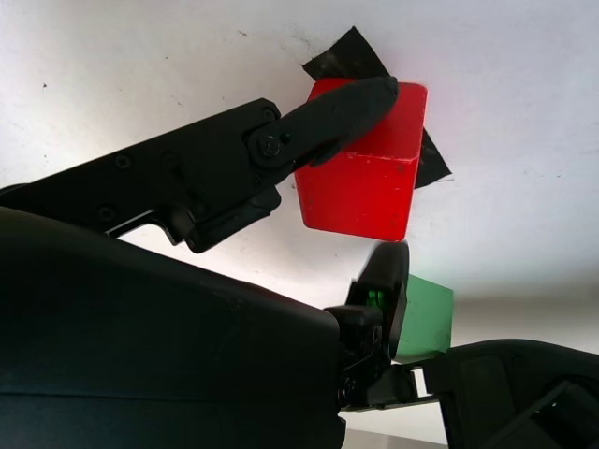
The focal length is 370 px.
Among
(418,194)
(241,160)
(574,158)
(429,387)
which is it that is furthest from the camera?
(429,387)

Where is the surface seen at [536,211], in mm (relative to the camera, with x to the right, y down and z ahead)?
(118, -7, 187)

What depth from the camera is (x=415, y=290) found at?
10.20 inches

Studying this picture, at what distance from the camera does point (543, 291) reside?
23.7 cm

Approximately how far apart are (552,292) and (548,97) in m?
0.147

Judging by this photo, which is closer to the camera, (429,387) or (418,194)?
(418,194)

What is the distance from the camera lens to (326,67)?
159mm

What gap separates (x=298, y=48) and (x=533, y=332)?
0.267m

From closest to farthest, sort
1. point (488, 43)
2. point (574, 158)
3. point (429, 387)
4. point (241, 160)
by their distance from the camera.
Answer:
1. point (241, 160)
2. point (488, 43)
3. point (574, 158)
4. point (429, 387)

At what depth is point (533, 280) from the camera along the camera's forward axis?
0.231 metres

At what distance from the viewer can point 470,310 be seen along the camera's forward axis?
0.280m

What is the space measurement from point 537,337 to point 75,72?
362mm

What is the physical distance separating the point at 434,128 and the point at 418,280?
130mm

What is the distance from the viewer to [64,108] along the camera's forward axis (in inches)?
9.04

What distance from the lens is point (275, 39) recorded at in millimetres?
155

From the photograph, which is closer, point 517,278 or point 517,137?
point 517,137

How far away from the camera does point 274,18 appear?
148 millimetres

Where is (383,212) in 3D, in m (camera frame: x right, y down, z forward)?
(0.030, -0.005, 0.147)

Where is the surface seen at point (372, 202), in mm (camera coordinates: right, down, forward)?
(25, -9, 144)

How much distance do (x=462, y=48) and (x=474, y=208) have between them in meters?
0.090

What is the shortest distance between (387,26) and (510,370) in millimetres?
181

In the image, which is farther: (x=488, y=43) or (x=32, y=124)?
(x=32, y=124)

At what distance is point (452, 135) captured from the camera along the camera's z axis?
167mm
